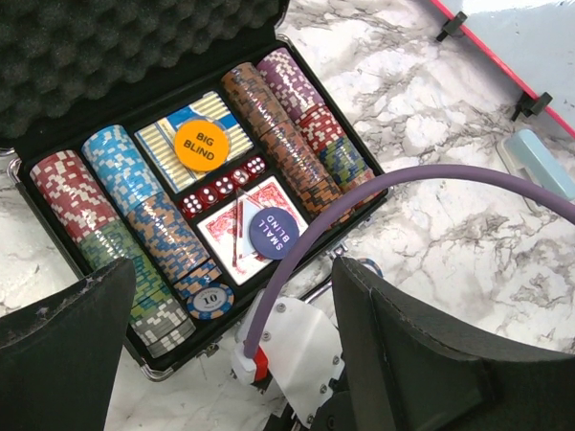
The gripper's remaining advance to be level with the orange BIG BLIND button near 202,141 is 0.205m.
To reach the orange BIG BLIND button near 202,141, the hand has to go left.
